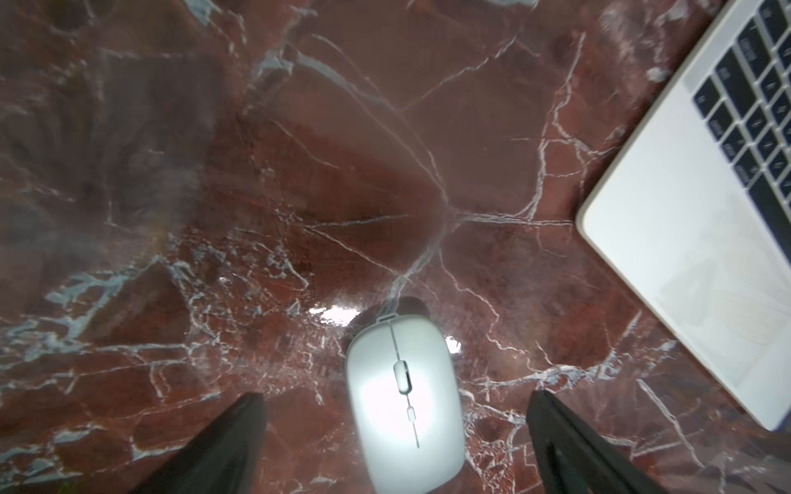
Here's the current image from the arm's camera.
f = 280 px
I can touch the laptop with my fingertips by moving eighteen centimetres to the right, three centimetres up and ten centimetres forward.
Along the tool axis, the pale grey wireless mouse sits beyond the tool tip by three centimetres.
